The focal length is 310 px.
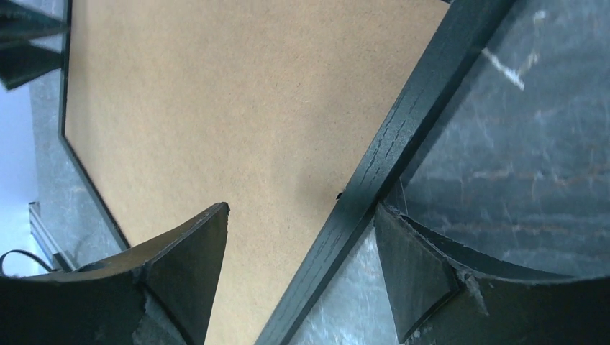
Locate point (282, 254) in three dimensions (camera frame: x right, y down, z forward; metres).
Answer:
(-0.013, 0.051, 0.197)

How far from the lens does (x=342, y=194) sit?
162mm

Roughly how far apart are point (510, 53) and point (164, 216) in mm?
282

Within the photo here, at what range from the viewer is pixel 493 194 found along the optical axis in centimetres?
12.2

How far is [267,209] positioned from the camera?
0.200 meters

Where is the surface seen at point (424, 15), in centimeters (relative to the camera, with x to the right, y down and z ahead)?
(5.1, -6.7, 13.0)

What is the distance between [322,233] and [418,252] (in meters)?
0.085

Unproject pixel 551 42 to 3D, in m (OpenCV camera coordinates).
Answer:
(0.085, -0.045, 0.106)

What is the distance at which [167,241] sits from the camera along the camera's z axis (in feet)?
0.311

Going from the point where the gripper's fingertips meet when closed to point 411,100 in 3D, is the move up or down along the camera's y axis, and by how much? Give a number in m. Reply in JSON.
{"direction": "up", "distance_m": 0.048}

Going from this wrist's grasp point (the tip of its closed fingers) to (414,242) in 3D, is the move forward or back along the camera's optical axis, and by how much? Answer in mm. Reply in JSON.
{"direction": "back", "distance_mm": 56}

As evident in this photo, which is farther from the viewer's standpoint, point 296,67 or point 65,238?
point 65,238

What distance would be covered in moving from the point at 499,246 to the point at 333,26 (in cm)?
12.4

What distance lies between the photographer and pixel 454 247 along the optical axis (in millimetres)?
89

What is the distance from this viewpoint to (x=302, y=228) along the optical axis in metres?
0.184

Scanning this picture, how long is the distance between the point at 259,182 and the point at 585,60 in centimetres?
16.3

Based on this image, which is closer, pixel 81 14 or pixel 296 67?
pixel 296 67

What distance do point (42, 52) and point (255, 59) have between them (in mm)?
369

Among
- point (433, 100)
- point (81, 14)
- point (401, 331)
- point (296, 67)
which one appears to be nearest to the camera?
point (401, 331)

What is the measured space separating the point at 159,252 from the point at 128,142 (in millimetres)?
276

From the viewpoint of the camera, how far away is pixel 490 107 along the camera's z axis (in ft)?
0.392

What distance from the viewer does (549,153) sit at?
0.109 meters

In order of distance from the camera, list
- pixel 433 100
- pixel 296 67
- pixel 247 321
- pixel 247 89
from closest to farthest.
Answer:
pixel 433 100 → pixel 296 67 → pixel 247 89 → pixel 247 321

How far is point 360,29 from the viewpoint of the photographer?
0.147m

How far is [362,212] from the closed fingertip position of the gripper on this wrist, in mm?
32

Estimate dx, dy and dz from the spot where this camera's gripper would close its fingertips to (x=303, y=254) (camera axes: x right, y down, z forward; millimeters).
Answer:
(2, 31, 36)

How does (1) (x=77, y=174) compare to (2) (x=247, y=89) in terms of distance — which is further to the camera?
(1) (x=77, y=174)
